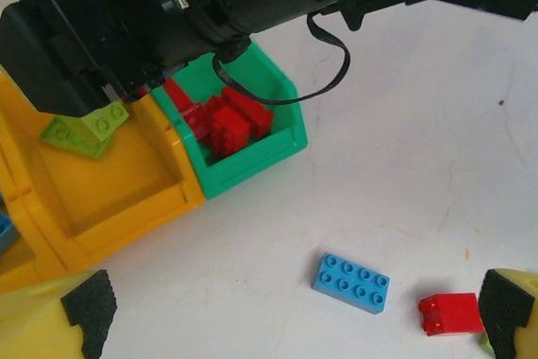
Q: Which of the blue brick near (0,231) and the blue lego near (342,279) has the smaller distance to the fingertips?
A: the blue lego
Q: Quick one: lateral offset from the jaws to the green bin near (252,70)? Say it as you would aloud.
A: forty-two millimetres left
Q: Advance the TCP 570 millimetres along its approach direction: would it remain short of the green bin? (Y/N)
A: N
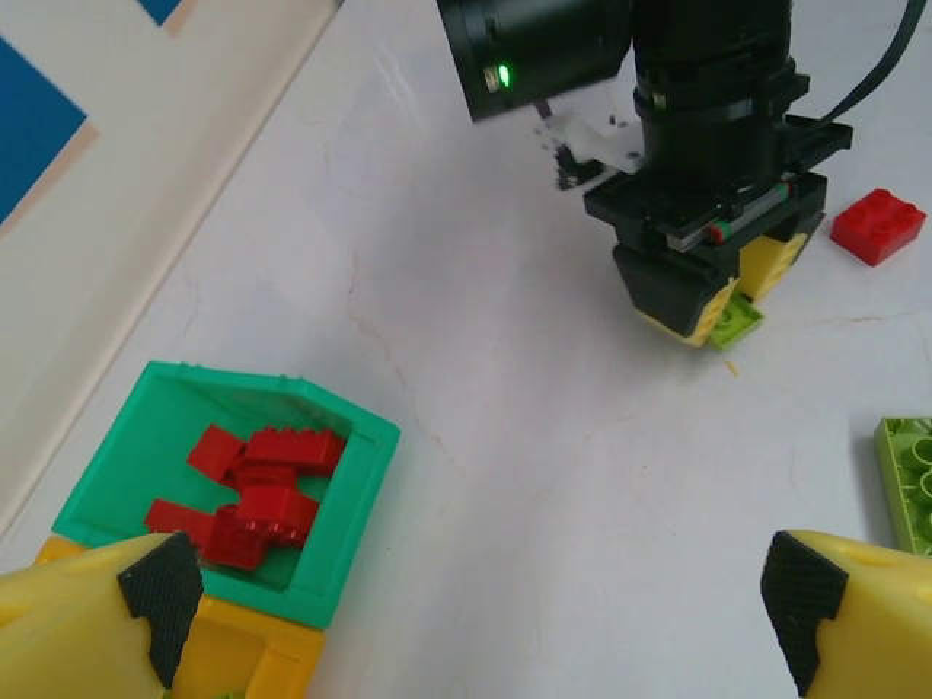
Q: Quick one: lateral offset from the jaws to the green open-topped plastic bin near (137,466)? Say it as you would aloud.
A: two hundred twenty-three millimetres left
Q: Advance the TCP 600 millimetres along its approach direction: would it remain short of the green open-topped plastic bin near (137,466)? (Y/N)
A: N
